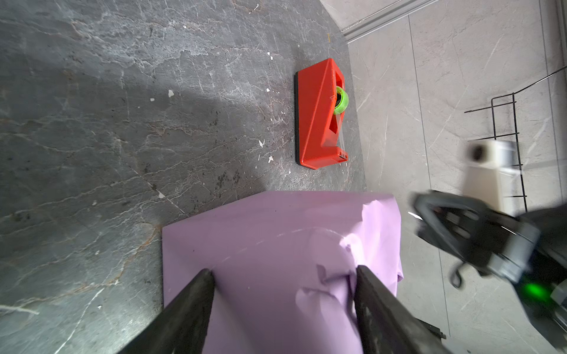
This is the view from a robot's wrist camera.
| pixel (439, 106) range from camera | 23.3 in |
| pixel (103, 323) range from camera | 4.6 in |
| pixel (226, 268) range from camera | 3.4 in |
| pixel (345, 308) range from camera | 2.9 in |
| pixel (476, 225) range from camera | 8.7 in |
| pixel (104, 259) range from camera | 4.7 in |
